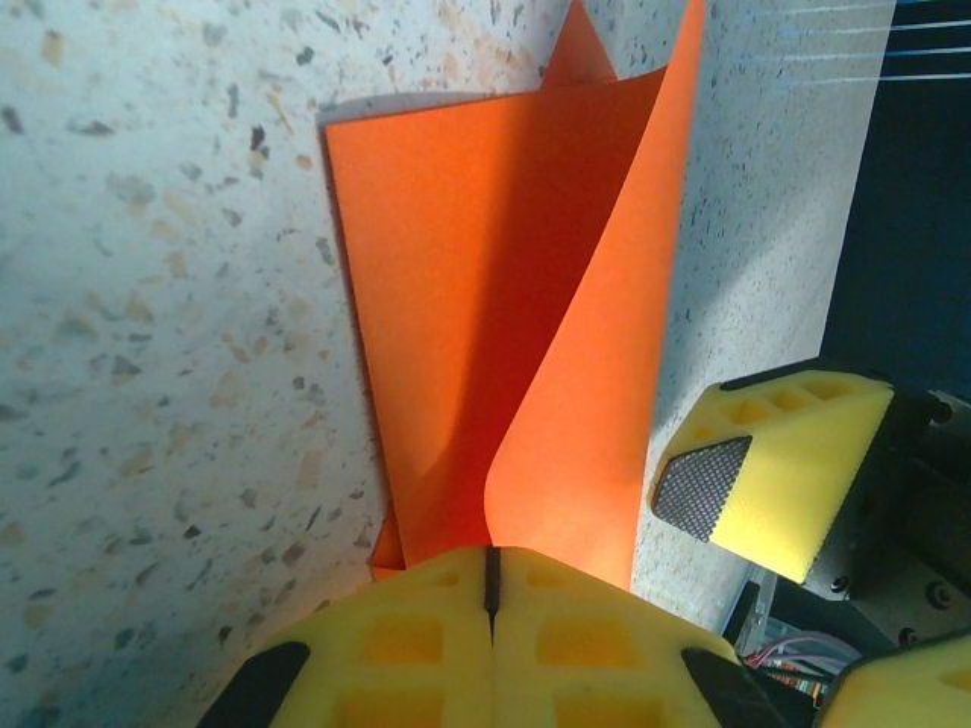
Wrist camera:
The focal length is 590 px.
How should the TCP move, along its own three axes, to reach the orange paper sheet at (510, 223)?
Right 0.2 cm, then up 5.2 cm, then forward 1.7 cm.
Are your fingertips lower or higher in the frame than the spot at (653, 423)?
Lower.
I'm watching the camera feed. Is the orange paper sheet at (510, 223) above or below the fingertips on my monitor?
Above.
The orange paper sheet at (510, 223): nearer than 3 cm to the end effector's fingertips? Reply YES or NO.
NO.
